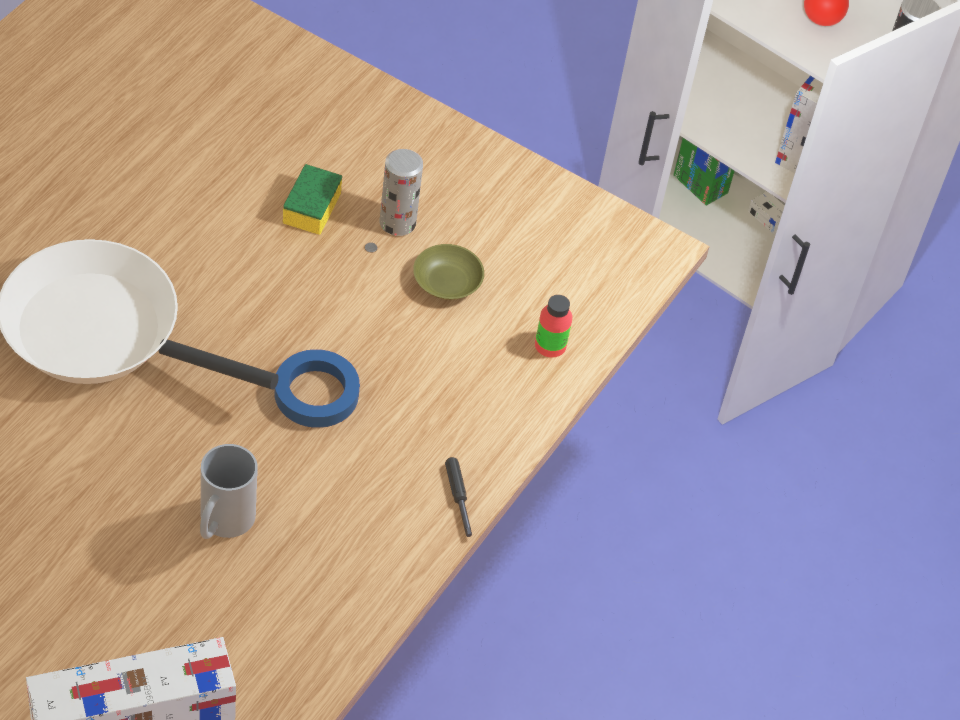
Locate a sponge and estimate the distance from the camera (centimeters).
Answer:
(312,199), 314.0 centimeters

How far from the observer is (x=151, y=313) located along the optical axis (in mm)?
3029

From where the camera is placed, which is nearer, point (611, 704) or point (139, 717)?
point (139, 717)

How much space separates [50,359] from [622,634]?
1.182m

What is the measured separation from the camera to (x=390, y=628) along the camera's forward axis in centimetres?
276.7

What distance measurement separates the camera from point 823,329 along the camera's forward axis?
3938mm

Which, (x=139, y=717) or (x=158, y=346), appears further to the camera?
(x=158, y=346)

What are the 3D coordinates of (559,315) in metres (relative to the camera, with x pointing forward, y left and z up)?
(2.997, -0.108, 0.060)

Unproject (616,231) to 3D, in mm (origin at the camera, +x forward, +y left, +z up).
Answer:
(3214, -199, 187)

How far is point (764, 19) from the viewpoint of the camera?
3747mm

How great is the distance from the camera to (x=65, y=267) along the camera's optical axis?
3.048 meters

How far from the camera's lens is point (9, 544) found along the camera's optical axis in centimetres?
278.6

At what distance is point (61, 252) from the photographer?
3039 mm

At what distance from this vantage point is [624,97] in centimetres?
397.6

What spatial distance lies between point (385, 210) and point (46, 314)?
0.497 metres

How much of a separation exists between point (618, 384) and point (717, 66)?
0.626m

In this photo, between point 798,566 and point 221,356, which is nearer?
point 221,356

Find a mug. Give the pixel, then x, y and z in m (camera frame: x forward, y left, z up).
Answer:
[228, 491], at (2.742, 0.313, -0.164)

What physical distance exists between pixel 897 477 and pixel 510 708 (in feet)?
2.834
